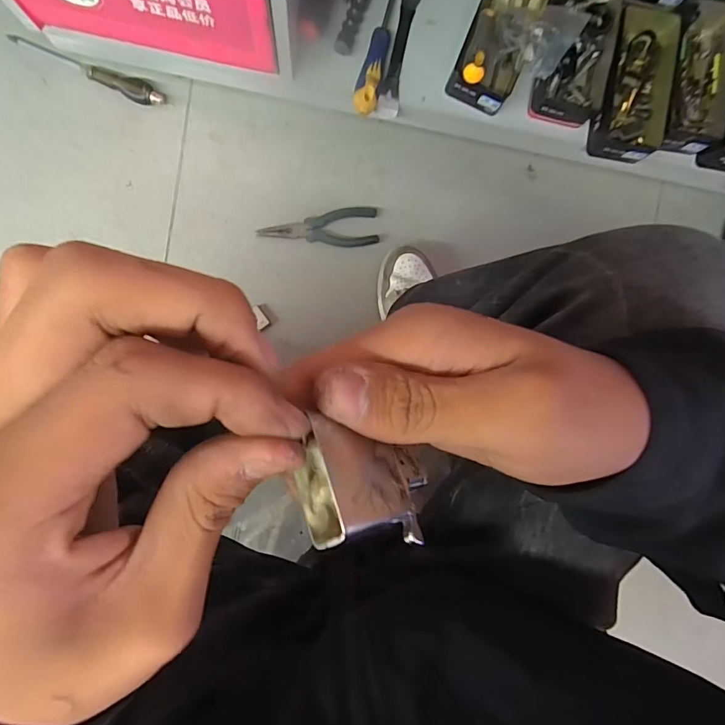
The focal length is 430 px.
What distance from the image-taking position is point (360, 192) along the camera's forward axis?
0.739 meters

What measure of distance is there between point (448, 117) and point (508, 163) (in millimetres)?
151

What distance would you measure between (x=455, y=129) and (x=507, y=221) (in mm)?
175

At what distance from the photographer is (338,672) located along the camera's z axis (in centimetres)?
22.7

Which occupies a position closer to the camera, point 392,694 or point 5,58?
point 392,694

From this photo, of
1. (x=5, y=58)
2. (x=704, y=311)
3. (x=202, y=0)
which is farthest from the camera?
(x=5, y=58)

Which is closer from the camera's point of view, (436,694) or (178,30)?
(436,694)

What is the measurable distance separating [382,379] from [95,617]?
0.091 m

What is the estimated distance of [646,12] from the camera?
68.3 cm

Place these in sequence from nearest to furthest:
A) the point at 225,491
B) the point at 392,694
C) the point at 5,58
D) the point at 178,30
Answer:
the point at 225,491 < the point at 392,694 < the point at 178,30 < the point at 5,58

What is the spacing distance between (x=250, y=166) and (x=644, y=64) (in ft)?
2.055

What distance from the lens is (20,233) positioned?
0.680 metres

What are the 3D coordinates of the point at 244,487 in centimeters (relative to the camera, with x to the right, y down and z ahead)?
(-3.1, 3.2, 11.0)

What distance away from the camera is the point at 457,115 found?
0.669 metres

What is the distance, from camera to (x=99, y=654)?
0.322ft

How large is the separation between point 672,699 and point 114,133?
896mm

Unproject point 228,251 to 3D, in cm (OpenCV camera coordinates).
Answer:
(-22.4, -18.4, 71.2)

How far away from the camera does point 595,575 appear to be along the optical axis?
26.8 cm

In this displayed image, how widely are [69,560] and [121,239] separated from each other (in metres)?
0.732

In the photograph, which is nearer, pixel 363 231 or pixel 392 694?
pixel 392 694

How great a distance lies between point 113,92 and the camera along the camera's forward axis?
0.672 m

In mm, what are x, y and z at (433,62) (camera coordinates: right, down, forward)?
(105, -445, 656)

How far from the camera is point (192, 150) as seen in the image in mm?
702
